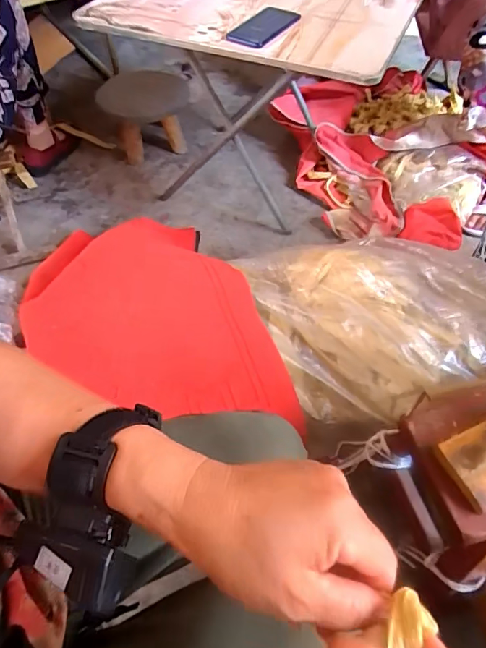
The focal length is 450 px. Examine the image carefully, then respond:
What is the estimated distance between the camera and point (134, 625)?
1.181 feet

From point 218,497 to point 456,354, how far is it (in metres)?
0.687

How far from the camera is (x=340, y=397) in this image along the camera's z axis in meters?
0.820

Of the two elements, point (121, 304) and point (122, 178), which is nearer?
point (121, 304)

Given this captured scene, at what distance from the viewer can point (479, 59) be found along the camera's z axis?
3.268 ft

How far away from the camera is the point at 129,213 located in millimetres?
1184

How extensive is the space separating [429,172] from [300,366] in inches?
27.93

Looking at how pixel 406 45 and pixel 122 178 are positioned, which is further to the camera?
pixel 406 45

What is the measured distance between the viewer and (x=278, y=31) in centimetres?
79.1

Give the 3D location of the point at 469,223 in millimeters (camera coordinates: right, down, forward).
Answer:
(596, -271, 1176)

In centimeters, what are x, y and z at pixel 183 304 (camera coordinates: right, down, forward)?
(-11.5, -4.2, 85.6)

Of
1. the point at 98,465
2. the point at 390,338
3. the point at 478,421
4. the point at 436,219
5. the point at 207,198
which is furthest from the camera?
the point at 207,198

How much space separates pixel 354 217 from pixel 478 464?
33.47 inches

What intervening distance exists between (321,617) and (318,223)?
3.489ft

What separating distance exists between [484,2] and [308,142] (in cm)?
55.1

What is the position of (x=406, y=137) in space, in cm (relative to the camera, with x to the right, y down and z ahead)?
(43.8, -50.6, 117.7)

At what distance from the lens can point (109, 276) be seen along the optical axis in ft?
2.912

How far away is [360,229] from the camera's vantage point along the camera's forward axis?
3.737 ft

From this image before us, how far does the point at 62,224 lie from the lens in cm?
115.3

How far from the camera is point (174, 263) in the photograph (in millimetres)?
892

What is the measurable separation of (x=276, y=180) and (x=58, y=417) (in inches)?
44.89

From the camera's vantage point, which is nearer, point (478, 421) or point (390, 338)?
point (478, 421)

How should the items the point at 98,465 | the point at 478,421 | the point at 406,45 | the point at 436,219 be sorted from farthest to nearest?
the point at 406,45, the point at 436,219, the point at 478,421, the point at 98,465
